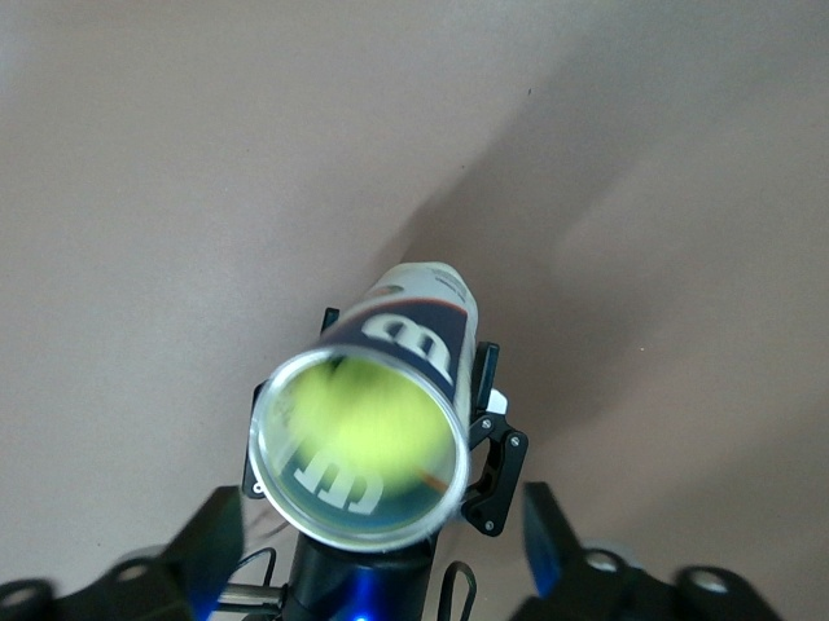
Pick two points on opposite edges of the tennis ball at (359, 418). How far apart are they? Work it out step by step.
True size ≈ 5.3 cm
Opposite edges: (290, 392), (446, 452)
Size in pixels = sqrt((446 - 290)^2 + (452 - 392)^2) = 167 px
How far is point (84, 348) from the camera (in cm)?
40.8
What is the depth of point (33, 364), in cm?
41.7
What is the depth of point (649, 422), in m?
0.40
